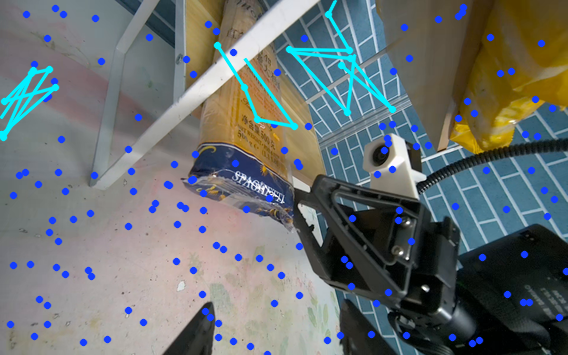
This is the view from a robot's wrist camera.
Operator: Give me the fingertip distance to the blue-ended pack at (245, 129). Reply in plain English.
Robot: Distance from the fingertips to the blue-ended pack at (245, 129): 0.100 metres.
